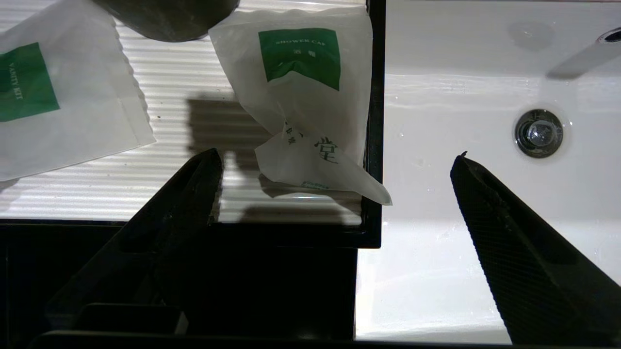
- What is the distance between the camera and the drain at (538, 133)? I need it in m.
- 0.366 meters
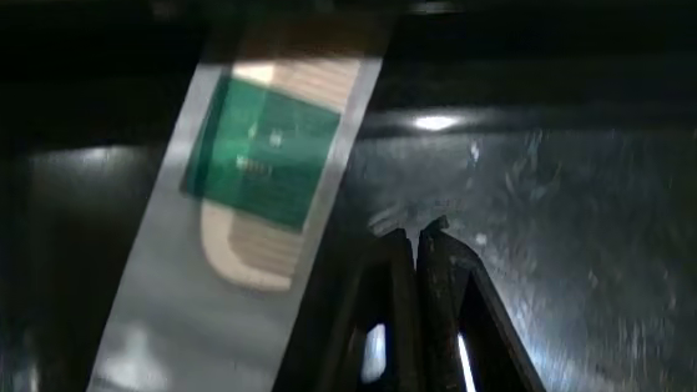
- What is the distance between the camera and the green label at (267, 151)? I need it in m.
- 0.180 meters
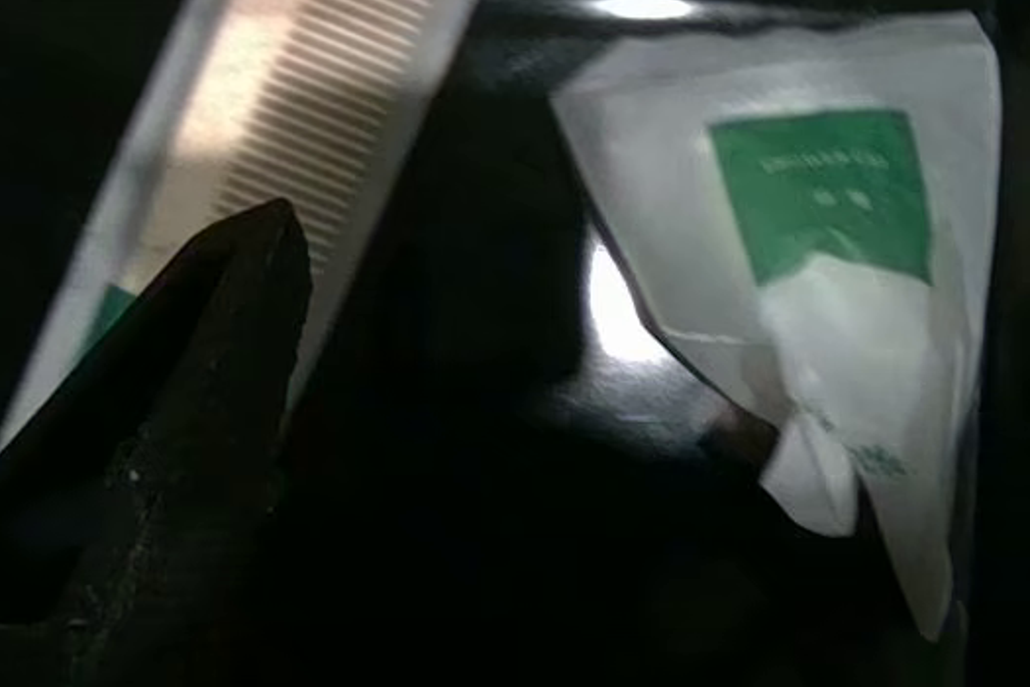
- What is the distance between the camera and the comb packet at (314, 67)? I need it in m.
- 0.192 meters
